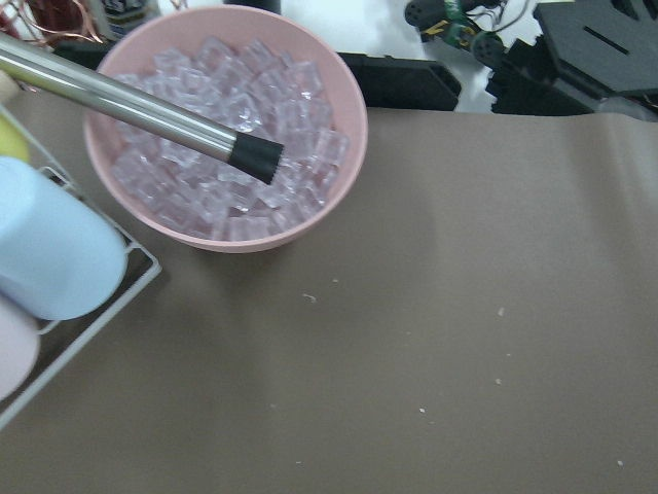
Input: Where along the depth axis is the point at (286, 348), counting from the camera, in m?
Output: 0.394m.
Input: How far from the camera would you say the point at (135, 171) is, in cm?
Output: 34.2cm.
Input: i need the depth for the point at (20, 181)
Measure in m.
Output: 0.235m.
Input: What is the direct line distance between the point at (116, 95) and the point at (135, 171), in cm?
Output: 6.4cm.
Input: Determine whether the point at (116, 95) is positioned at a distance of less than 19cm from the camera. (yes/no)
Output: No.
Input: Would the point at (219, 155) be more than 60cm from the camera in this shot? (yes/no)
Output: No.
